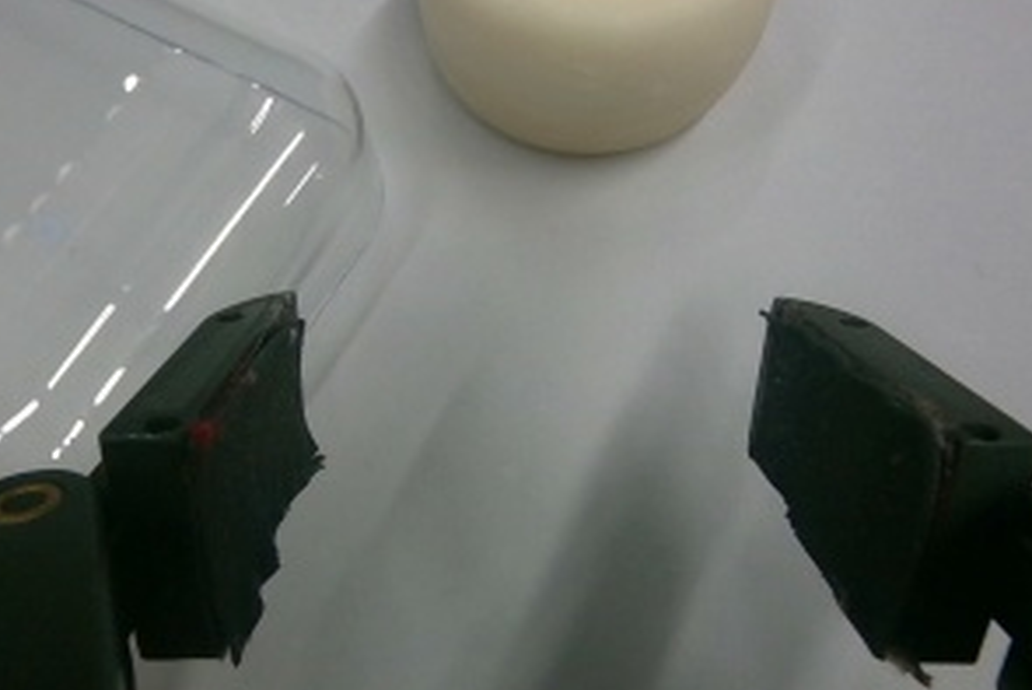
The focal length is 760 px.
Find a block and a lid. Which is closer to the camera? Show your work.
Block: pixel (603, 12), depth ~ 11.5 cm
Lid: pixel (15, 204), depth ~ 15.5 cm
Comparison: 11.5 < 15.5
Closer to the camera: block
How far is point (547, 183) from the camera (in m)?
0.149
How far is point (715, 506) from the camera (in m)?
0.125
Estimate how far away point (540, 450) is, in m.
0.131
